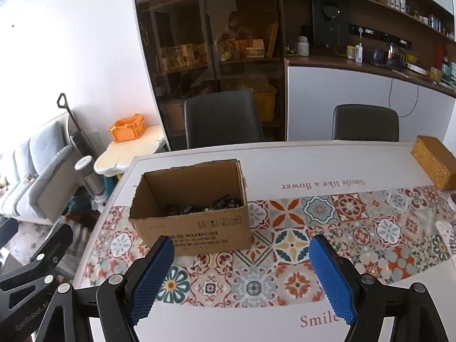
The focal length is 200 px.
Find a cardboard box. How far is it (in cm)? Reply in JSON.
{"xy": [217, 231], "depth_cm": 38.3}
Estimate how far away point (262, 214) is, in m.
0.525
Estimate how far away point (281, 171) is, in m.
0.644
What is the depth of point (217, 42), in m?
1.005
